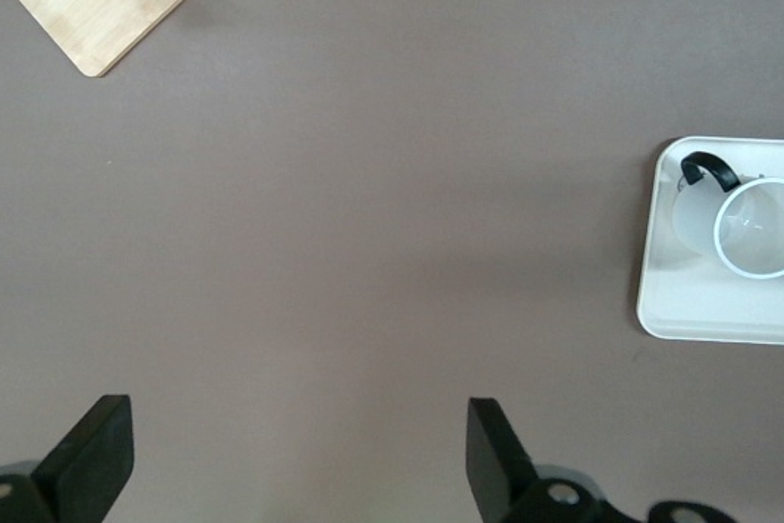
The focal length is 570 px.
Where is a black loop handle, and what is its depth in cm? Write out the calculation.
Location: (701, 162)
Edges: (682, 165), (735, 176)
Size in the image = √((735 − 682)² + (176 − 165)²) = 54 px
True size ≈ 5.5 cm
Depth = focal length × true size / size in the image = 570 × 5.5 / 54 = 58.1 cm
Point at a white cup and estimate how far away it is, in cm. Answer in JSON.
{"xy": [743, 222], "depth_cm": 58.6}
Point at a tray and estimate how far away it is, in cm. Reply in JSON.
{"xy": [690, 298], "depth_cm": 61.7}
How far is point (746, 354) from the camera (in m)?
0.630
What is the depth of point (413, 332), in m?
0.644
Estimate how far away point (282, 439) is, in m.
0.674
